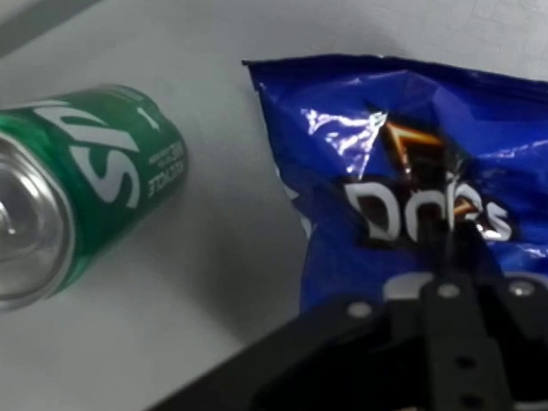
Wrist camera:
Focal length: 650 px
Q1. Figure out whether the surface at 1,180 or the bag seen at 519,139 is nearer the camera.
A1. the bag seen at 519,139

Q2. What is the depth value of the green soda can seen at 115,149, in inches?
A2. 8.3 in

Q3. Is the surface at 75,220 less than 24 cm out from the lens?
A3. yes

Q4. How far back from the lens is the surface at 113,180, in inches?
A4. 8.0 in

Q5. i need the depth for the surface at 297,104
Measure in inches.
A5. 6.5 in

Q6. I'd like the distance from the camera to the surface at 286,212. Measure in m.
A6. 0.281 m

